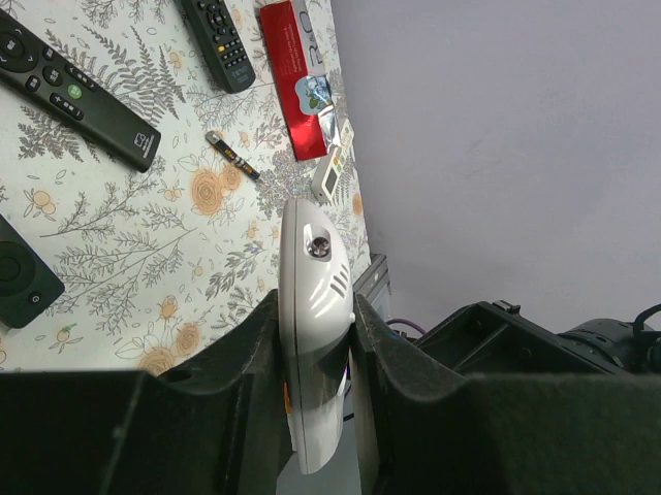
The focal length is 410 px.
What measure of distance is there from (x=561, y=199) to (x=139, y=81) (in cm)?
61.4

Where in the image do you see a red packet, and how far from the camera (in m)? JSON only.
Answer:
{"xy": [295, 83], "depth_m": 0.491}

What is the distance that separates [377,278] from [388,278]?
0.166 feet

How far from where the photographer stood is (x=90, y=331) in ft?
0.955

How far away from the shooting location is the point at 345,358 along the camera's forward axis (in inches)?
5.09

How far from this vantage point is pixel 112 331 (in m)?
0.306

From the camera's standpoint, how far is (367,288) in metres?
0.747

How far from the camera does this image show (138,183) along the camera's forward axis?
328mm

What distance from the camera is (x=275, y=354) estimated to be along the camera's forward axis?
106mm

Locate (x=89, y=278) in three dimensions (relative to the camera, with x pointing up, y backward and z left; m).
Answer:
(-0.020, -0.291, 0.169)

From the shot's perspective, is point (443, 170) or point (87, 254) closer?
point (87, 254)

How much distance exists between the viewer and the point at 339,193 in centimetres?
65.2

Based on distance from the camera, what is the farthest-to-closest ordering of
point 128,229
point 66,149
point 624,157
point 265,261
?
1. point 624,157
2. point 265,261
3. point 128,229
4. point 66,149

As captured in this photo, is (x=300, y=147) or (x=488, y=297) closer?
(x=300, y=147)

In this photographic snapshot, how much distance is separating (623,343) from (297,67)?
1.382 feet

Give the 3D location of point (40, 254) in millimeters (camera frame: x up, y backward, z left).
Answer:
(-2, -263, 185)

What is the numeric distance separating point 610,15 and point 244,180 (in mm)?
531

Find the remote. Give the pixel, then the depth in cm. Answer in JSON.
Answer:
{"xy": [315, 299], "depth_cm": 11.2}

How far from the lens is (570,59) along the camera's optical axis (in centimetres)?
56.6
